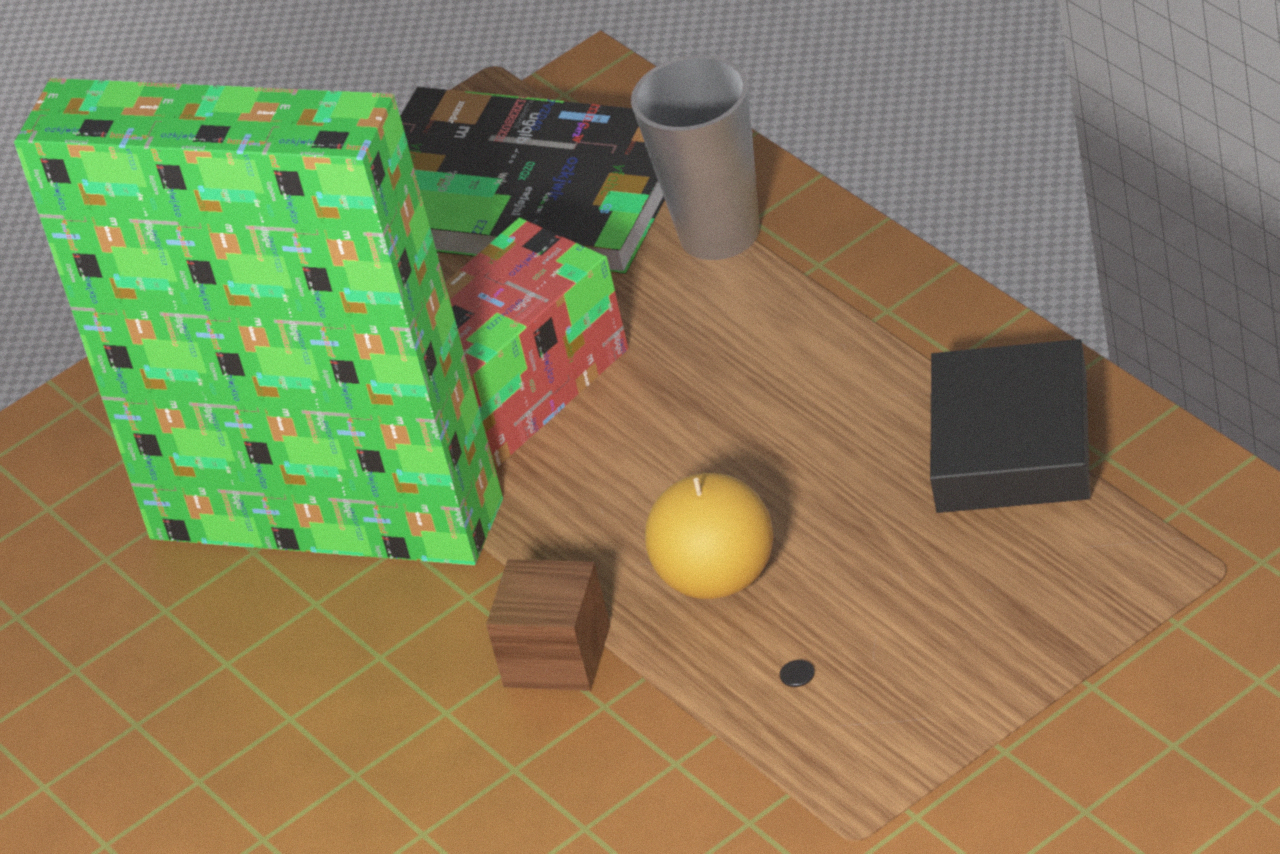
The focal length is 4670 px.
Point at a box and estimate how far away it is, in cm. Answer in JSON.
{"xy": [1009, 426], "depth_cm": 249.2}
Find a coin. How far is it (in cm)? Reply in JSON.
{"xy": [797, 673], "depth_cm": 242.1}
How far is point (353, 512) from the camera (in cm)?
252.2
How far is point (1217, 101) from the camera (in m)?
3.04
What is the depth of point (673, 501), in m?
2.45
